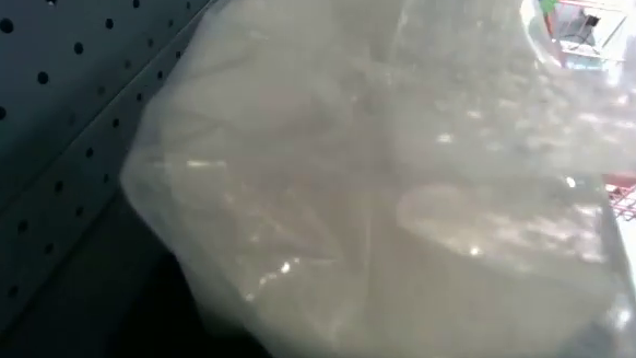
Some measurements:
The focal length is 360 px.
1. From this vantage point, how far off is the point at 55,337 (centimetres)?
approx. 18.1cm
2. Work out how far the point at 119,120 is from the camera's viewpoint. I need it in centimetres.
approx. 21.9cm
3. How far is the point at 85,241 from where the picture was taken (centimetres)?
approx. 21.0cm
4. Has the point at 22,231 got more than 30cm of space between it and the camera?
nope
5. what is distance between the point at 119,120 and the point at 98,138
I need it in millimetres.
approx. 18mm
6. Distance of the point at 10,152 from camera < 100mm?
nope
